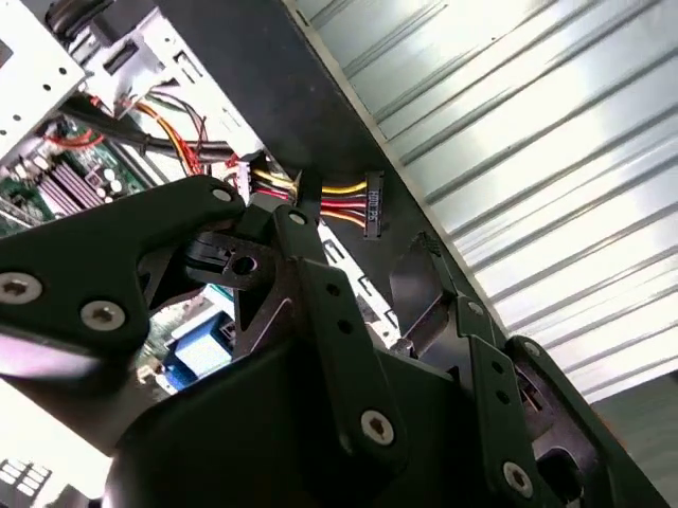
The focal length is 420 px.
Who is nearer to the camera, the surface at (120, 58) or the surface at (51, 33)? That's the surface at (51, 33).
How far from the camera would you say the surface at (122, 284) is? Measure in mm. Roughly 71 mm from the viewpoint.
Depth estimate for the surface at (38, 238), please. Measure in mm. The depth is 70 mm.
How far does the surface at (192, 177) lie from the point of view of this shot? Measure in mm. That's 106 mm.
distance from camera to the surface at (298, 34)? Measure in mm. Depth: 140 mm.
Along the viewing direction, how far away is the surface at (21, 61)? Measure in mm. Estimated at 159 mm.
